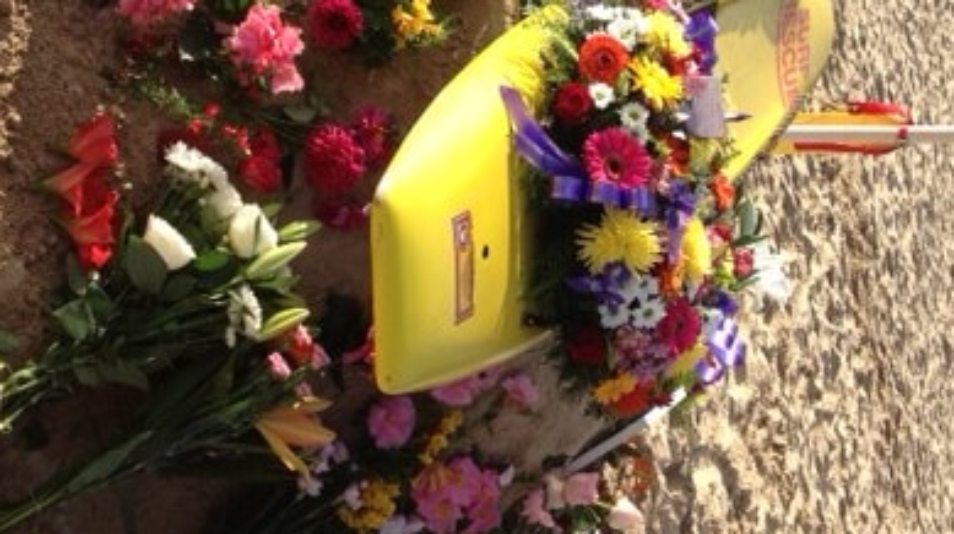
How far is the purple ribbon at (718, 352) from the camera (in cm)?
292.2
